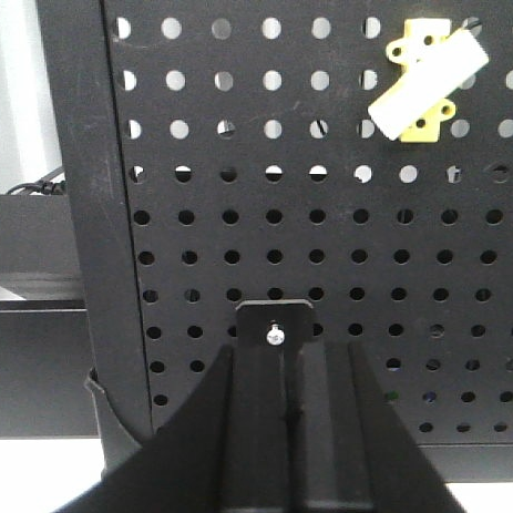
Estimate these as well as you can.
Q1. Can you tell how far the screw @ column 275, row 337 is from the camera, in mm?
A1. 210 millimeters.

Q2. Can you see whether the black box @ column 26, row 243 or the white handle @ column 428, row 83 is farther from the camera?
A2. The black box.

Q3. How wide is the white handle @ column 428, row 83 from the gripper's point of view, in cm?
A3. 1.4 centimeters.

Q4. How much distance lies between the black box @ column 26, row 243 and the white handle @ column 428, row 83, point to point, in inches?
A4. 7.6 inches.

